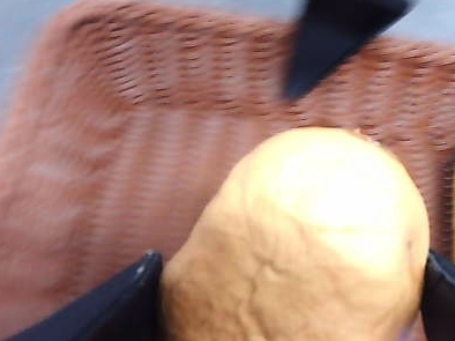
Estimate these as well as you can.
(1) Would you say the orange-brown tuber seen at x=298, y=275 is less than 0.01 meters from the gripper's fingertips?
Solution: nope
